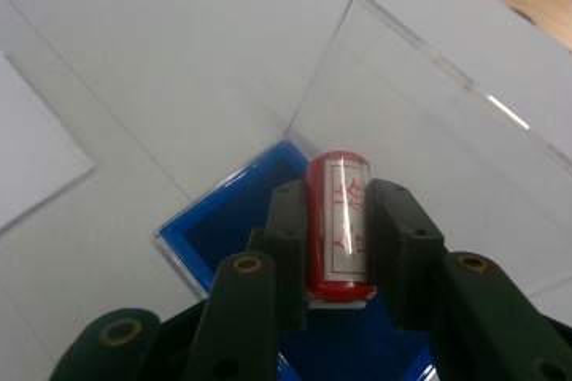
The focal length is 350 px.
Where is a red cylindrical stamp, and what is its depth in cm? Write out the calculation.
Location: (337, 173)
Edge pixels: (340, 151), (340, 304)
Span in pixels = 304 − 151 = 153 px
Real span ≈ 4.2 cm
Distance = focal length × real span / span in pixels = 350 × 4.2 / 153 = 9.6 cm
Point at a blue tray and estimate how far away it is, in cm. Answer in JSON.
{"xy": [351, 346], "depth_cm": 15.7}
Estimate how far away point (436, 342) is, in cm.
7.3
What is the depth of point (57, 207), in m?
0.18
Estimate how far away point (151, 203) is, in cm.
18.7
